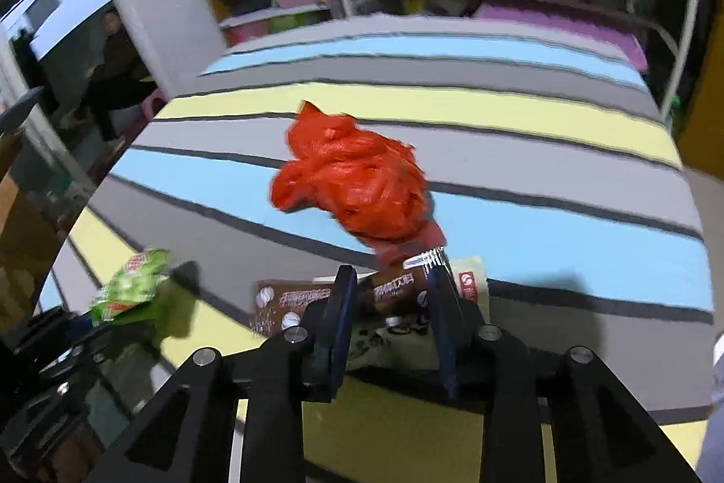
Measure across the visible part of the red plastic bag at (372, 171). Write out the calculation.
Physical span ≈ 4.4 cm
Opposite edges: (345, 228), (389, 139)
Apparent span = √((389 − 345)² + (228 − 139)²) = 99 px
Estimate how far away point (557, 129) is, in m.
0.179
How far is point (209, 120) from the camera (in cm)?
27.8
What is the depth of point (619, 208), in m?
0.135
